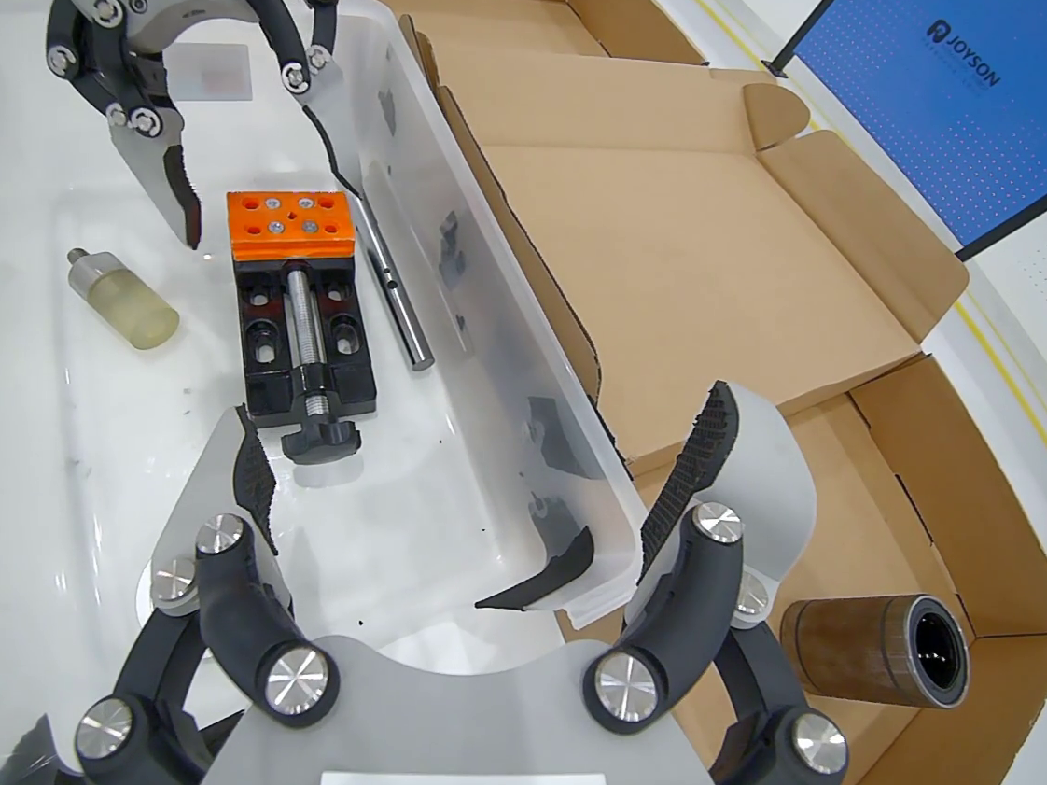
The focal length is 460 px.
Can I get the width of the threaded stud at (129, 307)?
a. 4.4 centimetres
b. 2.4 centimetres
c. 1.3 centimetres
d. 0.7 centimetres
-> b.
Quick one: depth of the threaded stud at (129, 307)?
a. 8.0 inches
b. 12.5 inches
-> a.
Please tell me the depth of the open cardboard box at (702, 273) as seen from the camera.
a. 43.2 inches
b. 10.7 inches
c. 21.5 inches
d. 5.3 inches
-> b.
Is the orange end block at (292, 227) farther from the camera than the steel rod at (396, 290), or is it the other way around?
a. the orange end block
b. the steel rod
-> b.
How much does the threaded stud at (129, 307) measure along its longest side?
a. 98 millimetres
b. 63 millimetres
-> b.
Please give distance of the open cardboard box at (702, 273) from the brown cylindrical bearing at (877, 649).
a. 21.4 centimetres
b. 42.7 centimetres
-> a.
